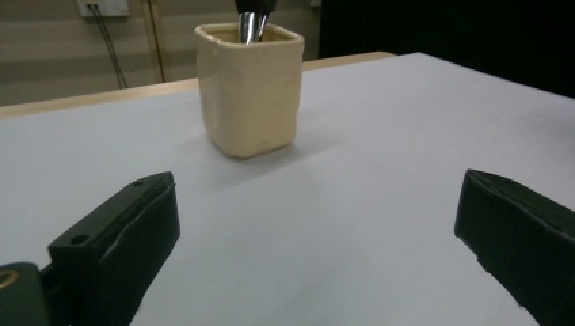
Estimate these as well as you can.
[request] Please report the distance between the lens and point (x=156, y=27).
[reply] 1301 mm
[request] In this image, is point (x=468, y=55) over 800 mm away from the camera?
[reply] yes
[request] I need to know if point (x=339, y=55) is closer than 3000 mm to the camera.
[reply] yes
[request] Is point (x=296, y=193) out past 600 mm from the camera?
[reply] no
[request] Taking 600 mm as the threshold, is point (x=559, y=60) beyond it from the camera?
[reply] yes
